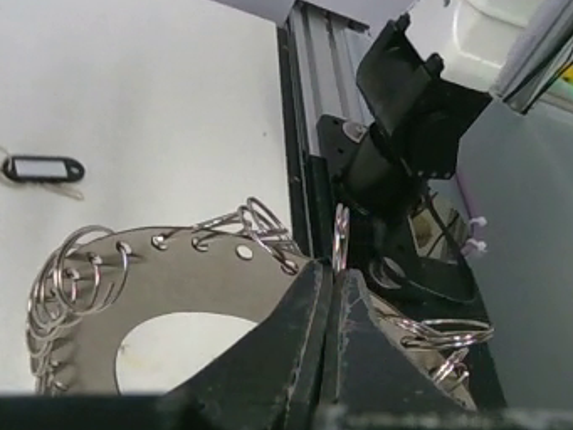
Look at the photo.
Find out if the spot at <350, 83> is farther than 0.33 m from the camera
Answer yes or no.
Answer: Yes
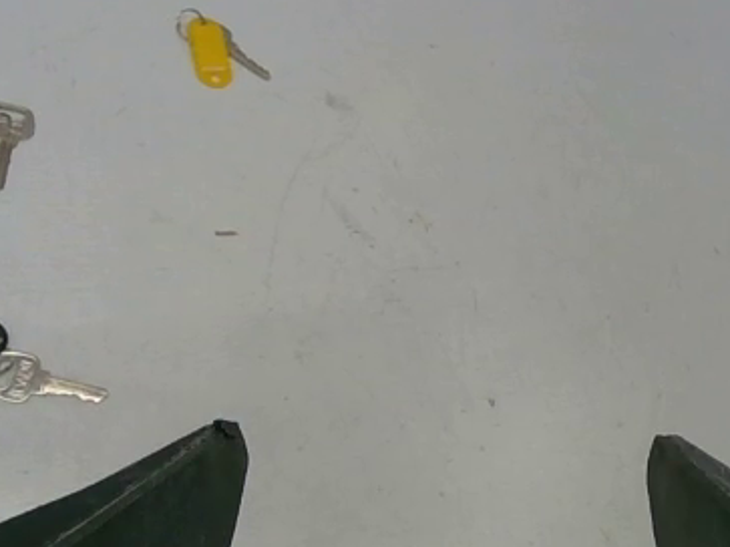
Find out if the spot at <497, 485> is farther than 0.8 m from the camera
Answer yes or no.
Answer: No
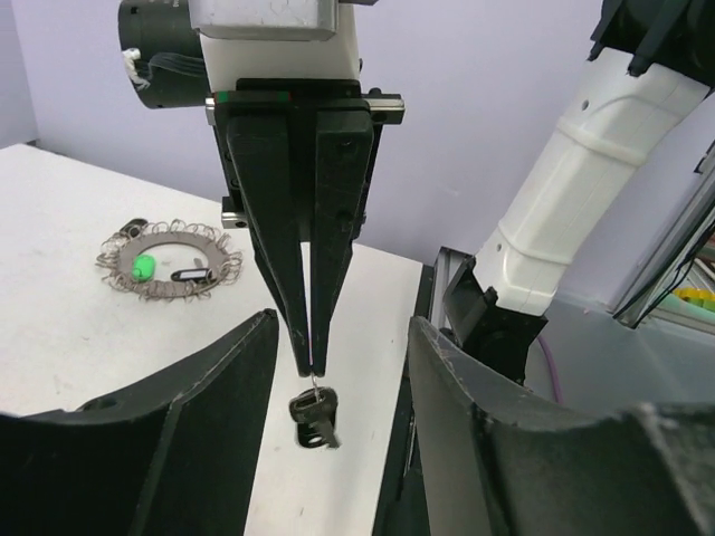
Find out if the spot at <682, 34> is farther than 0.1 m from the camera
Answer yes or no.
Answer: Yes
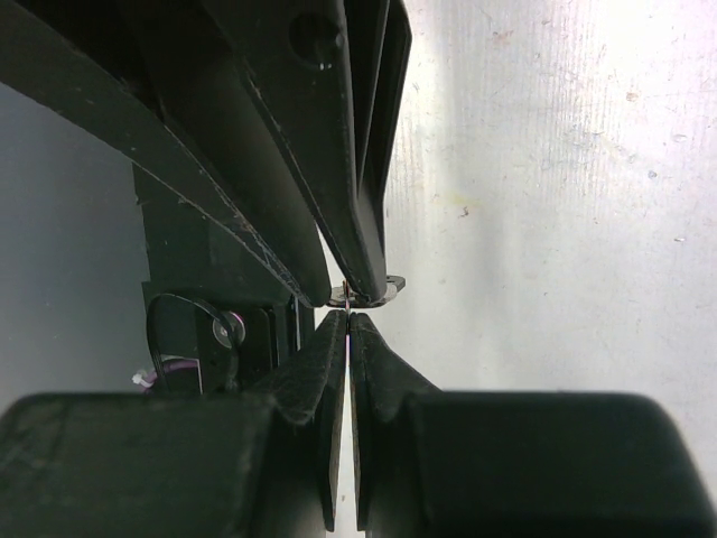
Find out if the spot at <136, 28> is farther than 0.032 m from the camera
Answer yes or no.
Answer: Yes
